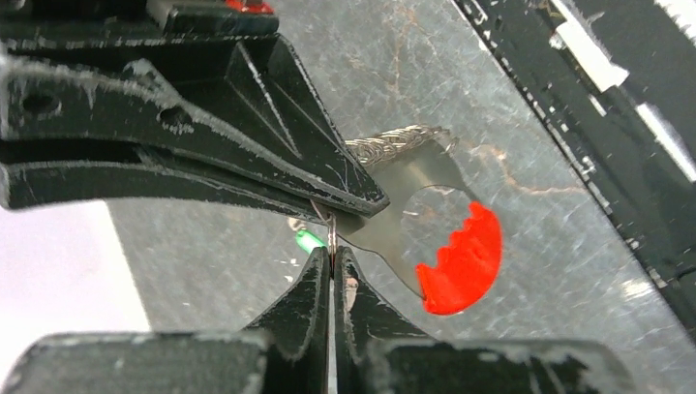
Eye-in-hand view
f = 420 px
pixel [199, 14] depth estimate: 13 centimeters
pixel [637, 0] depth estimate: 34 centimeters
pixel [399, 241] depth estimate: 17 centimeters
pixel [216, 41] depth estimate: 14 centimeters
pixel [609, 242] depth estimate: 36 centimeters
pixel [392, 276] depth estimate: 47 centimeters
